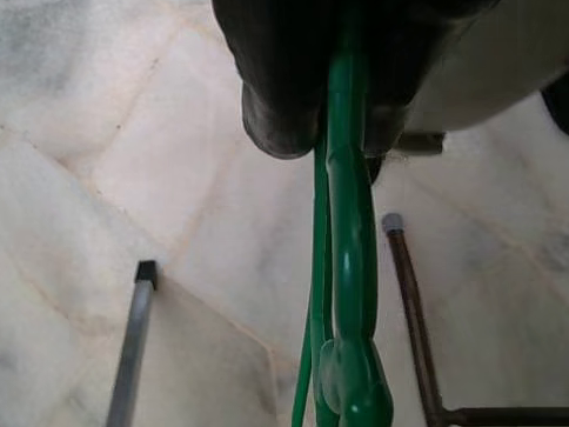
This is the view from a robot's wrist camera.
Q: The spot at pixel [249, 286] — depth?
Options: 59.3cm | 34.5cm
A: 59.3cm
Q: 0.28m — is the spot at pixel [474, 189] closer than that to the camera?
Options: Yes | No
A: No
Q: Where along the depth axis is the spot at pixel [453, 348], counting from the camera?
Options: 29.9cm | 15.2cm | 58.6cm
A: 58.6cm
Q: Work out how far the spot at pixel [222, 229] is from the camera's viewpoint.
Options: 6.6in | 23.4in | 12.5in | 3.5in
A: 23.4in
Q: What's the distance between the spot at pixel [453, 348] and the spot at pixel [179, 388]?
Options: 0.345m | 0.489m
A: 0.345m
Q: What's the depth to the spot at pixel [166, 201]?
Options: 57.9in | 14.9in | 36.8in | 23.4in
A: 23.4in
